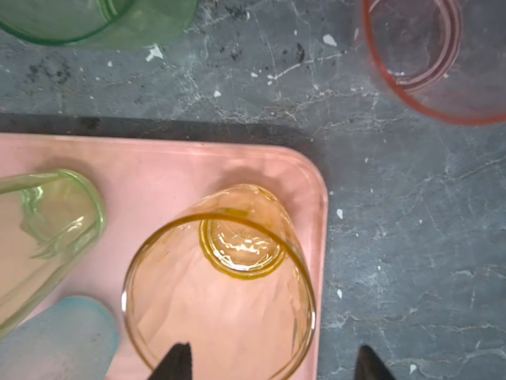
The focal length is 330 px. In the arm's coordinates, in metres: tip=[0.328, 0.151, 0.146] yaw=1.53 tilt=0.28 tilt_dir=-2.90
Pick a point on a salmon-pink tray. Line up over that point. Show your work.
Salmon-pink tray: at (153, 178)
Where the gripper would land: (283, 211)
Offset right in the picture ≈ -0.088 m
Offset up in the picture ≈ 0.020 m
Picture right, in the arm's axes = (cos(yaw), sin(yaw)) = (cos(1.53), sin(1.53)) = (0.041, 0.999)
Picture up, in the arm's axes = (-sin(yaw), cos(yaw)) = (-0.999, 0.041)
Move = offset right × picture right + offset up × picture up = -0.088 × (0.041, 0.999) + 0.020 × (-0.999, 0.041) = (-0.024, -0.087) m
Target = tip + move = (0.328, 0.151) + (-0.024, -0.087) = (0.304, 0.064) m
Length of the move = √((-0.024)² + (-0.087)²) = 0.090 m
Lined up to begin with (within 0.02 m)? 0.090 ≥ 0.02, so no
